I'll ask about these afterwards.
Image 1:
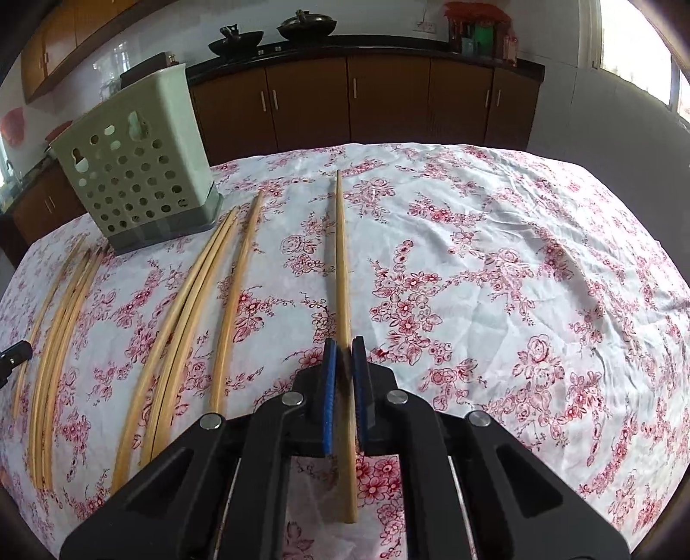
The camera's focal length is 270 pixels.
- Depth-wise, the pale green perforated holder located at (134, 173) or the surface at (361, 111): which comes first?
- The pale green perforated holder located at (134, 173) is in front.
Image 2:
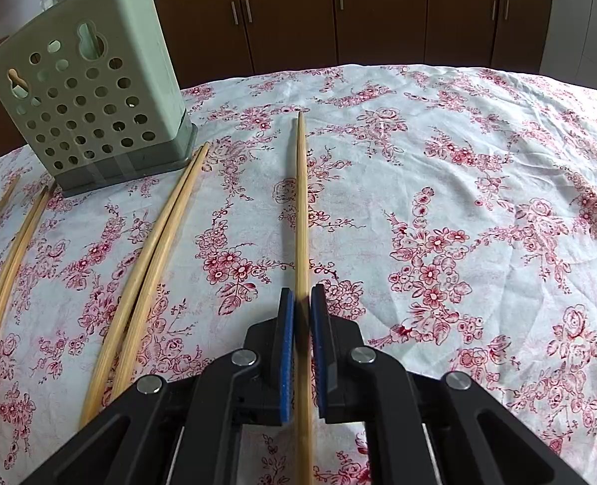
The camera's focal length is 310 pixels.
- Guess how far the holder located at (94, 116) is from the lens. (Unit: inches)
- The camera is 6.3in from the holder located at (94, 116).
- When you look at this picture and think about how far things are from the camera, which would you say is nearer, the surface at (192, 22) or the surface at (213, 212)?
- The surface at (213, 212) is nearer the lens.
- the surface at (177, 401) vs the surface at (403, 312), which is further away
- The surface at (403, 312) is farther.
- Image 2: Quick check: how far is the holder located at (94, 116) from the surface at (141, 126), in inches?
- Looks like 1.4in.
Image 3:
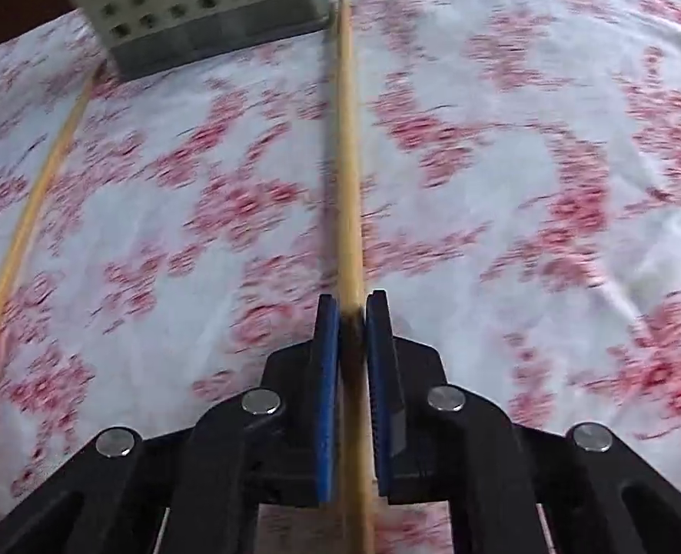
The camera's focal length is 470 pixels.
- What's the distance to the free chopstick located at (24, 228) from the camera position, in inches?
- Roughly 7.4in from the viewpoint.
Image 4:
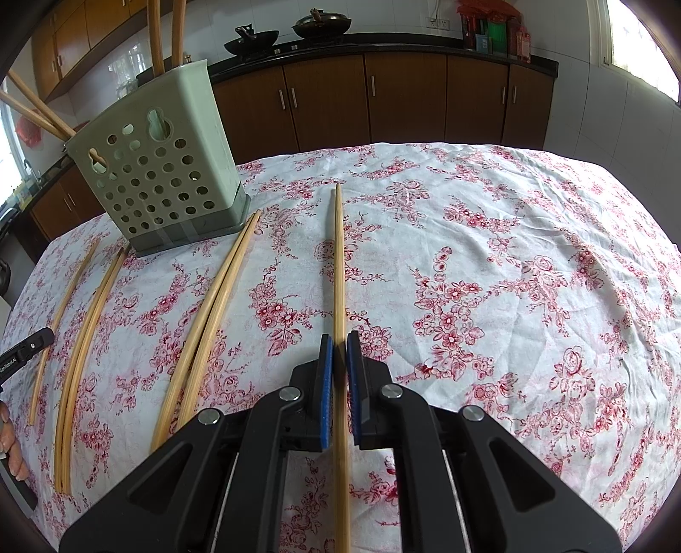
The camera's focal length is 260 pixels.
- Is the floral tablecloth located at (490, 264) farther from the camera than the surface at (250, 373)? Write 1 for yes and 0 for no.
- 1
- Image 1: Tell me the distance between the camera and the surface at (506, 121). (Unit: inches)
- Close to 45.1in.
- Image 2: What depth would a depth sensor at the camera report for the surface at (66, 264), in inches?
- The surface at (66, 264) sits about 6.3in away.
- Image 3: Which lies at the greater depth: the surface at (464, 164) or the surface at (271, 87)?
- It would be the surface at (271, 87).
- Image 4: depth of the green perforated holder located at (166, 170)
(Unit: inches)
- Somewhere near 6.0in.
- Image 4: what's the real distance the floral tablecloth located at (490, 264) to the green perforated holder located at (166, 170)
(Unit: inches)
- roughly 9.5in
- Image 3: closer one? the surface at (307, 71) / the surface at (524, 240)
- The surface at (524, 240) is closer to the camera.
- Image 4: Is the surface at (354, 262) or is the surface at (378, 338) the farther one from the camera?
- The surface at (354, 262) sits farther back.
